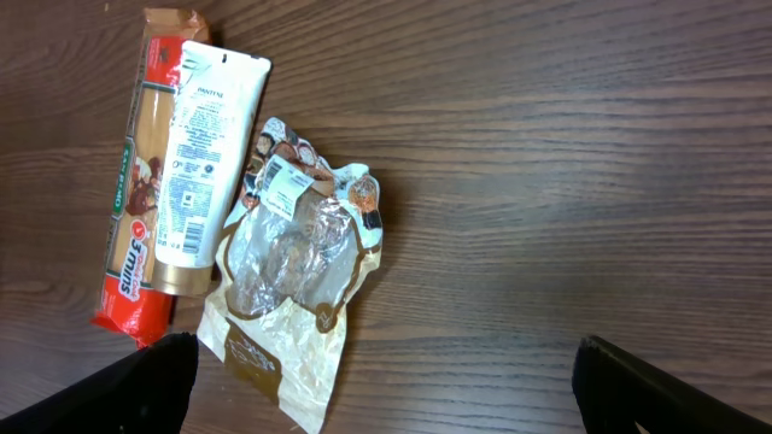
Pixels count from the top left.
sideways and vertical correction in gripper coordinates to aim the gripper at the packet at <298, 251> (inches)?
left 2.5 inches, down 3.0 inches
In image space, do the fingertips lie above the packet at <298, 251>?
no
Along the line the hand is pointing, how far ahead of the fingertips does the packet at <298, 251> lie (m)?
0.185 metres
